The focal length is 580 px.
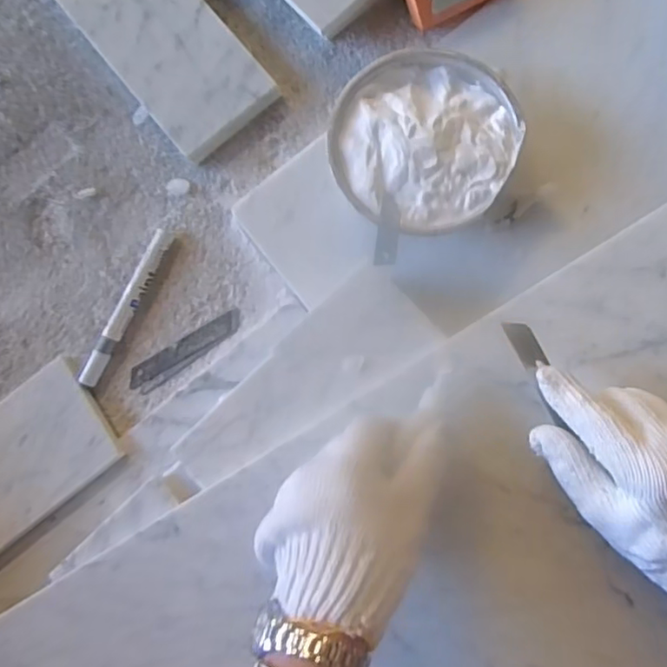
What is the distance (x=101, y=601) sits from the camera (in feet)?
1.43

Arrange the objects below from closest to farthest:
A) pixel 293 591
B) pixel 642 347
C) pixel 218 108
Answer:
pixel 293 591, pixel 642 347, pixel 218 108

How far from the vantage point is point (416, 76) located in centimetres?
44.5

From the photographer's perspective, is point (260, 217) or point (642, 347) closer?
point (642, 347)

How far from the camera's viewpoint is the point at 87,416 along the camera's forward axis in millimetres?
506

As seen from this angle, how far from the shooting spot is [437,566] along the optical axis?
16.03 inches

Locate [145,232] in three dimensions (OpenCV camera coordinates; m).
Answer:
(-0.164, -0.091, 0.528)

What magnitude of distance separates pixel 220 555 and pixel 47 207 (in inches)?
13.37

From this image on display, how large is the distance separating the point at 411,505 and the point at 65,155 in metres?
0.43

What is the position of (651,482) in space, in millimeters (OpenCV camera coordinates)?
(181, 84, 324)

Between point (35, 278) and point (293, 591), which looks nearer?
point (293, 591)

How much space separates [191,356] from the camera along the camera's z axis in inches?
20.20

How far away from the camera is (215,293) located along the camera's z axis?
20.17 inches

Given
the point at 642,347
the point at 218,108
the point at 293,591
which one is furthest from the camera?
the point at 218,108

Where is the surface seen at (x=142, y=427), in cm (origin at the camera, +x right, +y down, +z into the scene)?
(-15.5, 7.5, 51.0)

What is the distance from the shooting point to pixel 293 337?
44.1 cm

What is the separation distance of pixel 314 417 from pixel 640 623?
0.836 ft

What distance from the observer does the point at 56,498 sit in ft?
1.66

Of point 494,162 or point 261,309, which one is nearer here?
point 494,162

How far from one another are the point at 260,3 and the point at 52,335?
0.35 meters

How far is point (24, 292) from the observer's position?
54.1cm

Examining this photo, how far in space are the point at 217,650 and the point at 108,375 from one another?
0.756 ft

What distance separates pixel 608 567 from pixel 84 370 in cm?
42.8
